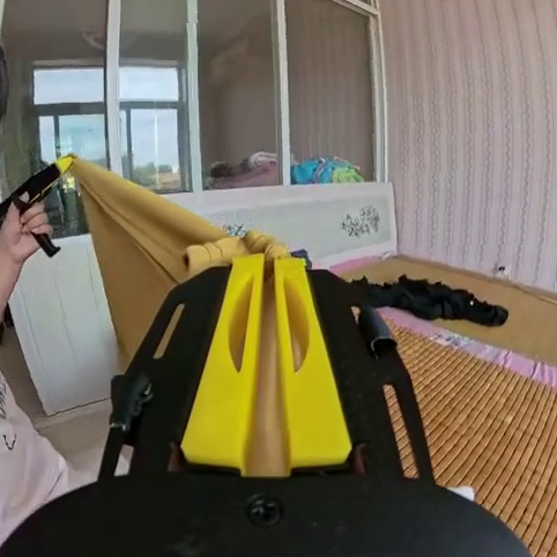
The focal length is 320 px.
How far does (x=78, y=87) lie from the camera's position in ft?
3.685

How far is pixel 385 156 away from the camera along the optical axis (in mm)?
2342

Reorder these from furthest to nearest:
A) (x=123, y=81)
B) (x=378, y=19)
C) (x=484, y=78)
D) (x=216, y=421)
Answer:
(x=378, y=19)
(x=484, y=78)
(x=123, y=81)
(x=216, y=421)

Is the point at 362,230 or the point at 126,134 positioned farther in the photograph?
the point at 362,230

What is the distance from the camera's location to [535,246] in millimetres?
1611

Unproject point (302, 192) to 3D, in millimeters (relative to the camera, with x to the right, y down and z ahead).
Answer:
(141, -506, 1863)

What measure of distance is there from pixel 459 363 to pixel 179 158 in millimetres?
1546

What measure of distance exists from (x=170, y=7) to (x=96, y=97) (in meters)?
0.595

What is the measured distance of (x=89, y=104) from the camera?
1.179 meters

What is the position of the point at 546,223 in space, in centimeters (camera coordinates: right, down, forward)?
(159.5, -29.8, 152.8)

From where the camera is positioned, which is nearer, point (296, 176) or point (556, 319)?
point (556, 319)

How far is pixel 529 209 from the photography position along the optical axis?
1595mm

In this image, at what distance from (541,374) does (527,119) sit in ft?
4.862

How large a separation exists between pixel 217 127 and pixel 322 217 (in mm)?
829

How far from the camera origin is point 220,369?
0.077 metres

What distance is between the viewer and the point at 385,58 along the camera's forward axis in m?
2.073

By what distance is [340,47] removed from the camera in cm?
195.1

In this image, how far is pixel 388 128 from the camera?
7.420 ft

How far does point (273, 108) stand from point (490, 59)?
56.50 inches

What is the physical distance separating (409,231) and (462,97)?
105.0 cm

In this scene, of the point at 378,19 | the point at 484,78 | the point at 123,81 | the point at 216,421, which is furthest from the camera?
the point at 378,19

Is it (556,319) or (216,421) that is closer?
(216,421)

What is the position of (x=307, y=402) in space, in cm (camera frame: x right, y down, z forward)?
(0.7, 2.8, 7.0)
